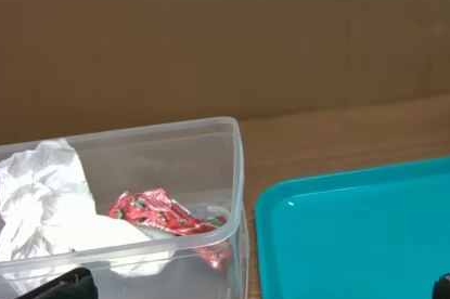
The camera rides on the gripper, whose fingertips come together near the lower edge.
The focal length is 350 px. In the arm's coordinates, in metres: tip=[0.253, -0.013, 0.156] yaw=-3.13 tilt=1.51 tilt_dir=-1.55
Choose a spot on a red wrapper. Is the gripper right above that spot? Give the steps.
Red wrapper: at (149, 209)
Spot straight below the gripper: below the image
Gap right in the image ≈ -0.129 m
Gap up in the image ≈ 0.214 m
Image right, in the arm's axes = (cos(yaw), sin(yaw)) = (cos(-3.13), sin(-3.13)) = (-1.000, -0.012)
Image up, in the arm's axes = (-sin(yaw), cos(yaw)) = (0.012, -1.000)
Move = gap right × image right + gap up × image up = -0.129 × (-1.000, -0.012) + 0.214 × (0.012, -1.000) = (0.132, -0.212) m
Target = tip + move = (0.253, -0.013) + (0.132, -0.212) = (0.385, -0.225) m
Length of the move = √(0.132² + (-0.212)²) = 0.250 m
Lined up (within 0.02 m)? 0.250 ≥ 0.02, so no
